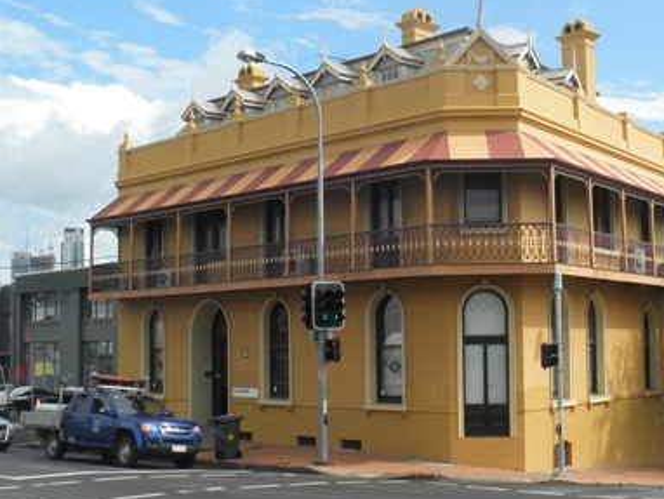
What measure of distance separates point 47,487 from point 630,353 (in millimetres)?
16588

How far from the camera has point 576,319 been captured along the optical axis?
84.5 feet

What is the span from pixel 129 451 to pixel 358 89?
10.9 m

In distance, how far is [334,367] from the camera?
26727 mm

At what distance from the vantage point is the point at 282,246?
93.1 feet

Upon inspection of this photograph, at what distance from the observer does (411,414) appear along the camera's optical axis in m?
24.6

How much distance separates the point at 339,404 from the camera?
26.5 metres

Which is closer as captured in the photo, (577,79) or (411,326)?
(411,326)

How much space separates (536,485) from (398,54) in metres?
16.5

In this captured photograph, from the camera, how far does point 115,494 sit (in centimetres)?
1732

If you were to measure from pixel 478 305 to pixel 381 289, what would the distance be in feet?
8.39

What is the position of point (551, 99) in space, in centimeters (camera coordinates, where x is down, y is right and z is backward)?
(-389, 571, -2682)

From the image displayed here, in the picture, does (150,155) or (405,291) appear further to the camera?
(150,155)

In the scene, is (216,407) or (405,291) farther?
(216,407)

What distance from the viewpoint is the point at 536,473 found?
23.1 m

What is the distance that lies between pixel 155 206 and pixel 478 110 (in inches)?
445

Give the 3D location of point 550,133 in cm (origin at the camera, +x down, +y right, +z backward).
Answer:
(-300, 561, -2653)

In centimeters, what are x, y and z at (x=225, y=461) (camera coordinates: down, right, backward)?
(491, -247, -2422)

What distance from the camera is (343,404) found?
26.4 metres

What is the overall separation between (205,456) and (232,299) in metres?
5.57

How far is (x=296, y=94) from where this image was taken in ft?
95.5
